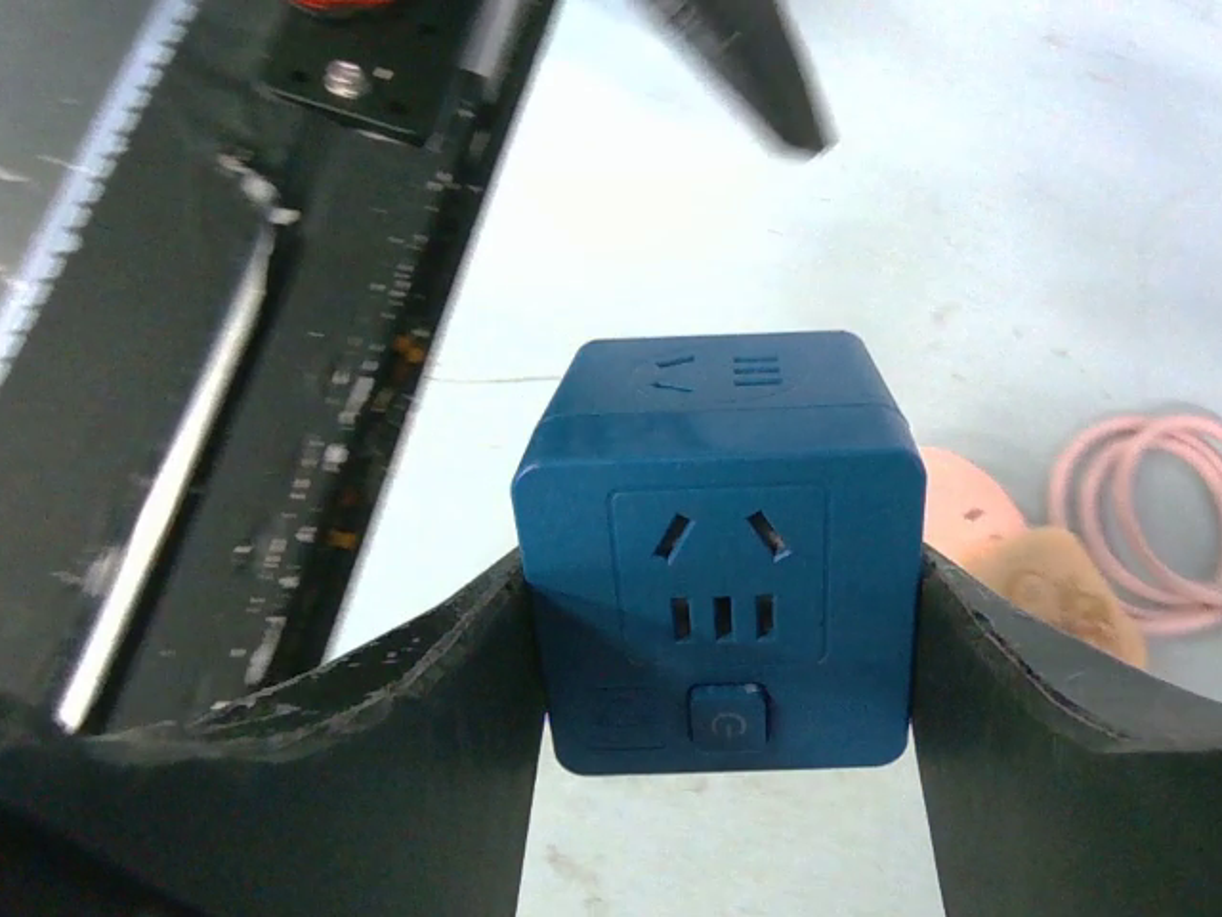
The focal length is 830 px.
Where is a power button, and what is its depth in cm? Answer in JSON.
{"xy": [724, 705], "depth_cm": 12.8}
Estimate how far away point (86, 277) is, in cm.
30.5
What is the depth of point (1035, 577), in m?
0.26
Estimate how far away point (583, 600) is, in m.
0.12
